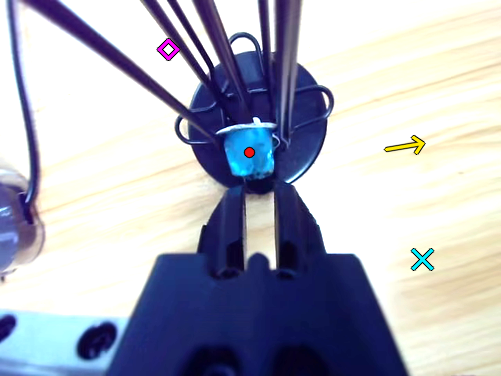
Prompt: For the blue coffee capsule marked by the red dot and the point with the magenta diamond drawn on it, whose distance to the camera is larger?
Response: The point with the magenta diamond drawn on it.

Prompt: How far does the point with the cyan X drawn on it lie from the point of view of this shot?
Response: 7.2 inches.

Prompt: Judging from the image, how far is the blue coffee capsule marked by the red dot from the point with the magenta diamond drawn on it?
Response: 5.6 inches.

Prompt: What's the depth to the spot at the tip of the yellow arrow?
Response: 7.1 inches.

